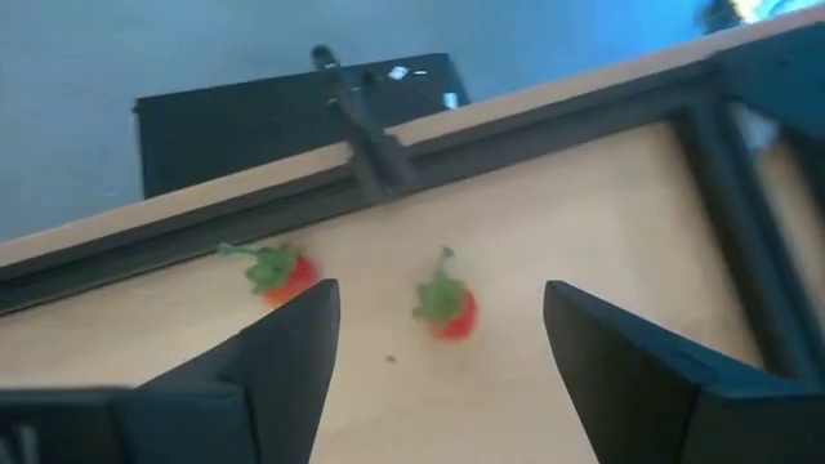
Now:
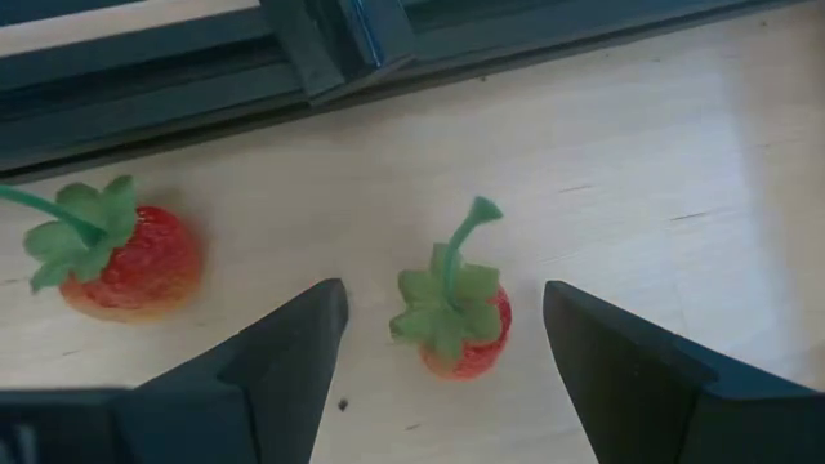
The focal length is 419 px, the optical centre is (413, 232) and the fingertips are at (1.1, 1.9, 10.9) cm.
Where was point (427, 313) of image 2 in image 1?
[429, 302]
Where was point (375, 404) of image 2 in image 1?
[410, 359]
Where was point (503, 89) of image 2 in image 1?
[472, 188]
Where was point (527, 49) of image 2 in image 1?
[482, 170]
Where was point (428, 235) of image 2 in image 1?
[430, 265]
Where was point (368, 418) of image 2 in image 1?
[407, 367]
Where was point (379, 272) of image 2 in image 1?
[407, 285]
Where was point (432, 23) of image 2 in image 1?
[435, 160]
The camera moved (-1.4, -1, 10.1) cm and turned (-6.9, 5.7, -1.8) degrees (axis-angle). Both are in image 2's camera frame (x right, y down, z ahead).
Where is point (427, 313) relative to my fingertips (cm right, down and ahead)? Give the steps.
Same point in image 1: (429, 302)
Lens distortion: small
With the camera's turn undone = (429, 302) rotated by (6.9, -5.7, 1.8) degrees = (386, 251)
Parallax in y = 251 - 313 = -62 px
Pixels from centre = 251 - 232 = 19 px
Depth = (focal length × move down - pixels from centre × move ahead) / parallax = (419 × (-1) - 19 × 10.1) / (-62) = (-419 - 191.9) / (-62) = -610.9 / (-62) = 9.9 cm
Right of the camera = (x - centre x) × depth / focal length = (427 - 413) × 9.9 / 419 = 0.3 cm
Down from the camera = (y - centre y) × depth / focal length = (313 - 232) × 9.9 / 419 = 1.9 cm
Offset = (right, down, depth) - fingertips = (0.3, 1.9, 9.9) - (1.1, 1.9, 10.9) = (-0.8, 0.0, -1.0) cm
Is that point where the fingertips would close? yes
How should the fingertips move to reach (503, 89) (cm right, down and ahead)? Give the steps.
Same point in image 1: (472, 188)
Lens distortion: small
With the camera's turn undone = (472, 188) rotated by (6.9, -5.7, 1.8) degrees = (433, 138)
Parallax in x = 433 - 503 = -70 px
Pixels from centre = 433 - 413 = 20 px
Depth = (focal length × move right - pixels from centre × move ahead) / parallax = (419 × (-1.4) - 20 × 10.1) / (-70) = (-586.6 - 202) / (-70) = -788.6 / (-70) = 11.3 cm
Right of the camera = (x - centre x) × depth / focal length = (503 - 413) × 11.3 / 419 = 2.4 cm
Down from the camera = (y - centre y) × depth / focal length = (89 - 232) × 11.3 / 419 = -3.9 cm
Offset = (right, down, depth) - fingertips = (2.4, -3.9, 11.3) - (1.1, 1.9, 10.9) = (1.3, -5.8, 0.4) cm
Is that point where the fingertips would close? no
